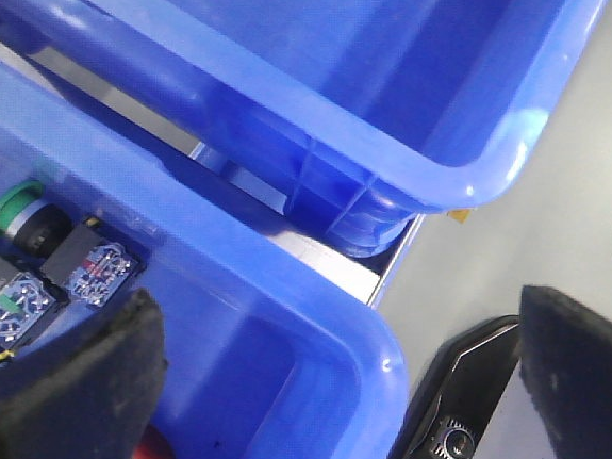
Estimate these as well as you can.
How far ahead of the fingertips is the blue crate at column 385, row 100, measured along the gripper's pointing direction?
A. 26.9cm
B. 75.3cm
C. 53.4cm
D. 37.9cm
A
Tell me whether the blue crate at column 385, row 100 is left or right of the end effector.
A. left
B. right
B
wrist view, how much up or down to line the jaws with the blue crate at column 385, row 100, in centimeters?
Up by 1.3cm
